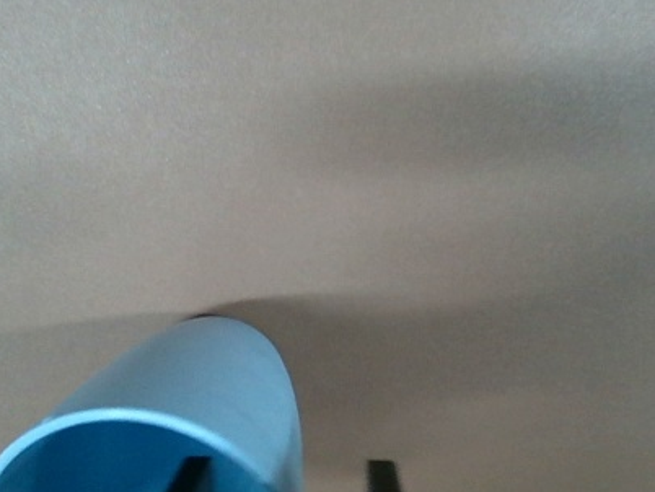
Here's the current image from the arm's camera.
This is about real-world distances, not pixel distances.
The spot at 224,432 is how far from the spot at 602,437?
Around 18.8 centimeters
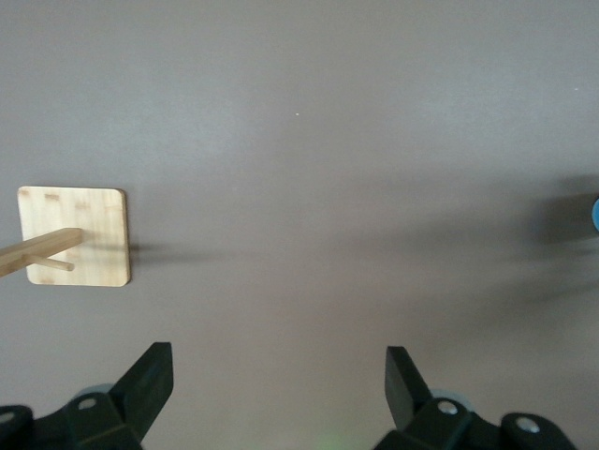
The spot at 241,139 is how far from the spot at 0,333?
Around 53.1 centimeters
